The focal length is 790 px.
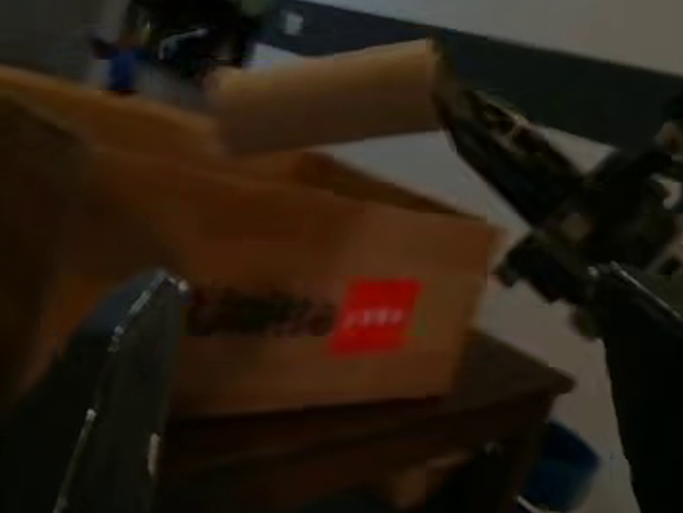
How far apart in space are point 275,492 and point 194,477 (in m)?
0.079

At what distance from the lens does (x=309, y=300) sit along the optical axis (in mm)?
512

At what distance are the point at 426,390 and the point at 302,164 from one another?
28.0cm

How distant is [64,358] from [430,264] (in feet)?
1.704

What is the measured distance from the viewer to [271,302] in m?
0.488

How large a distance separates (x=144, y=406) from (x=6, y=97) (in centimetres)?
40.1

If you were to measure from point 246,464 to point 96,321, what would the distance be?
0.401 meters

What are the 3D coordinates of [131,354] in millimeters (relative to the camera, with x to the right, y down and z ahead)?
(-23, 11, 88)

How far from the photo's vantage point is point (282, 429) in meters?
0.520

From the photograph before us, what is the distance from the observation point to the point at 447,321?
65.0cm

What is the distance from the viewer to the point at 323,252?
499 millimetres

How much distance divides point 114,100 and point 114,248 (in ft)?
1.061

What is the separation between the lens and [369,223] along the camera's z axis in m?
0.513

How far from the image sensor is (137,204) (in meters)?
0.389

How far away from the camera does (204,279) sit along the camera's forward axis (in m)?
0.441

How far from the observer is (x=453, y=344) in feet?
2.205

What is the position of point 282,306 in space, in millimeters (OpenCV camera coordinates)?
(-37, 31, 497)

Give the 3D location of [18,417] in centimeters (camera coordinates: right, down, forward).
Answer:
(-3.1, 1.5, 7.6)
